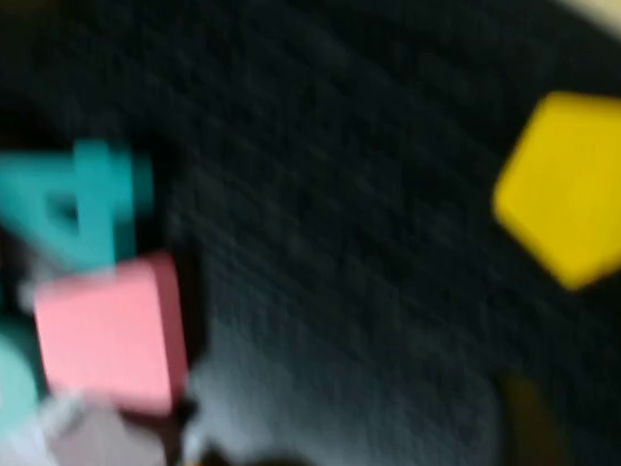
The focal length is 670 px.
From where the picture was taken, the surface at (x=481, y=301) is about 16.8cm away.
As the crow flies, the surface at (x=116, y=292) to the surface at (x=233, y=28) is 7.7cm.
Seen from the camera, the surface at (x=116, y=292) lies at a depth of 18.4cm.
